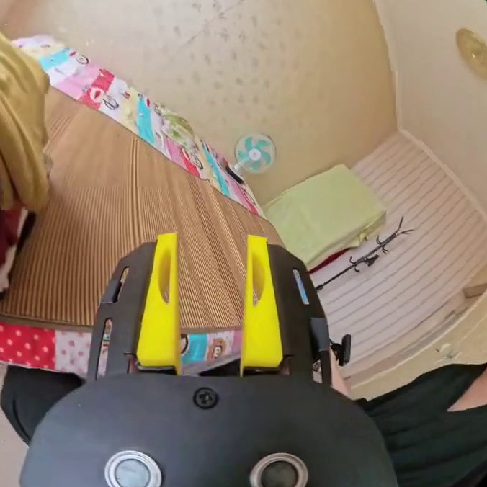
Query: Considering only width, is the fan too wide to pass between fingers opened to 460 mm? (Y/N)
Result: N
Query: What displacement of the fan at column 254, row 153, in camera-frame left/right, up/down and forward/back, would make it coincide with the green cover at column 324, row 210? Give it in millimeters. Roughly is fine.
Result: 968 mm to the right, 388 mm down and 592 mm forward
